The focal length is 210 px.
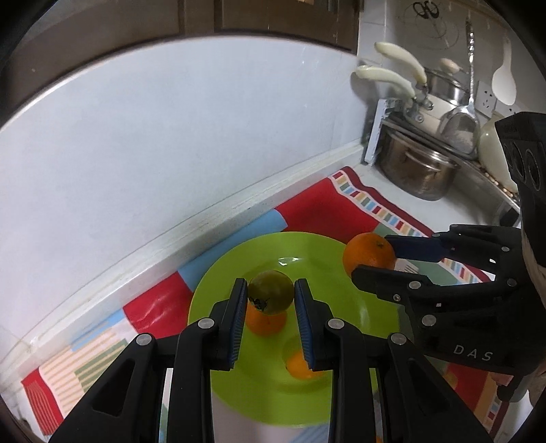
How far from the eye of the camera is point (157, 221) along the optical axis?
0.643 ft

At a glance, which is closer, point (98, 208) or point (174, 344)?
point (174, 344)

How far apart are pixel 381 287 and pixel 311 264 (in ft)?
0.45

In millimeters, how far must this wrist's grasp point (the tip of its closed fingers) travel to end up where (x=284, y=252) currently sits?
121

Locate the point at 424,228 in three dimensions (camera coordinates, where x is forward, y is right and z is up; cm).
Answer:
(30.0, 27.3, 0.4)

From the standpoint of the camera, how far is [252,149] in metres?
0.23

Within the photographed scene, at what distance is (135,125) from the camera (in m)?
0.13

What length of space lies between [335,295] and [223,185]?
17.9 centimetres

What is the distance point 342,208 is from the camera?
1.061ft

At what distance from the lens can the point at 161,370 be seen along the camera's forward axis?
0.06 m

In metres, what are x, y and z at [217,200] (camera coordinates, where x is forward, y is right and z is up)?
(0.241, -0.063, 0.036)

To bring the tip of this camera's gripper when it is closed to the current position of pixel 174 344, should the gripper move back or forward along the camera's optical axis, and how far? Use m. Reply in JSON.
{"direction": "back", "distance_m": 0.061}

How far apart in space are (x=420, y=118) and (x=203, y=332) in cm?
46.2

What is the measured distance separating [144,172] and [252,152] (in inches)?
4.97

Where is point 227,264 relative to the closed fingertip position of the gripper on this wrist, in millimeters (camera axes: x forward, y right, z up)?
(102, -49, -3)

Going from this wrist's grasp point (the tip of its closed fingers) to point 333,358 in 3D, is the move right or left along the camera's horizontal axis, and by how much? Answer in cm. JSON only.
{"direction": "right", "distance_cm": 2.4}

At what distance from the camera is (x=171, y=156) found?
168mm

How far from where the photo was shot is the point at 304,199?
317mm

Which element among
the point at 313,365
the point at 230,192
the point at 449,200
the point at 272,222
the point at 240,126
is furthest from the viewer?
the point at 449,200

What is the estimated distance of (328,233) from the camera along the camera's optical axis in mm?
287

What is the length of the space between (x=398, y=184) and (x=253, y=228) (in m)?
0.33

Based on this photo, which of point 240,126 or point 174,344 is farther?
point 240,126

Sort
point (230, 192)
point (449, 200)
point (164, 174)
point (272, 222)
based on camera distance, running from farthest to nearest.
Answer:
point (449, 200)
point (272, 222)
point (230, 192)
point (164, 174)

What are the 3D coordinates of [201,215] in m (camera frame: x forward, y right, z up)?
(0.234, -0.080, 0.018)

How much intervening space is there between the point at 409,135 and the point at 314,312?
1.313 ft

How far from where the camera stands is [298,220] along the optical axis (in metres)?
0.29

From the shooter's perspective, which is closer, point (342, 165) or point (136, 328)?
point (136, 328)
